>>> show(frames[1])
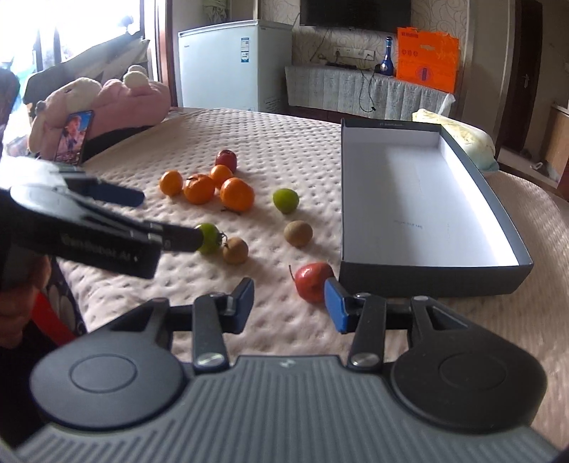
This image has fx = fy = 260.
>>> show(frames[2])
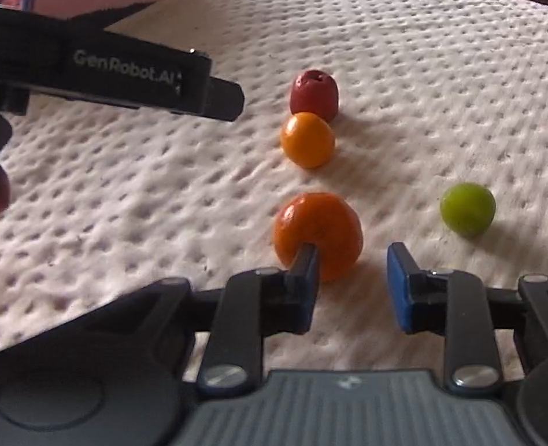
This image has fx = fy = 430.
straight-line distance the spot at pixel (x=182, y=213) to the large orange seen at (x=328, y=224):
11.1 centimeters
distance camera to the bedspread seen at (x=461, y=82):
29.0 centimeters
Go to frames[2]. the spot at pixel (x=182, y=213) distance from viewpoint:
24.1 centimeters
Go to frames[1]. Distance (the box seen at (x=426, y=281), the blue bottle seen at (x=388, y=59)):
199.3 centimeters
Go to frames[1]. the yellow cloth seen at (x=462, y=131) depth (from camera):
37.9 centimeters
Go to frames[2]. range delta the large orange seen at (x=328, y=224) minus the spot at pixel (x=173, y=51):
3.0 centimeters
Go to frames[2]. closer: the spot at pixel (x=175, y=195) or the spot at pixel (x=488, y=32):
the spot at pixel (x=175, y=195)
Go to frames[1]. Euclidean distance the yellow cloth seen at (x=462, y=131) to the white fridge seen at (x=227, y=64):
184.0 centimeters
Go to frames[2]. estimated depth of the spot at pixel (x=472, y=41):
33.6 centimeters
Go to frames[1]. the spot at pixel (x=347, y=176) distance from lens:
33.0 centimeters
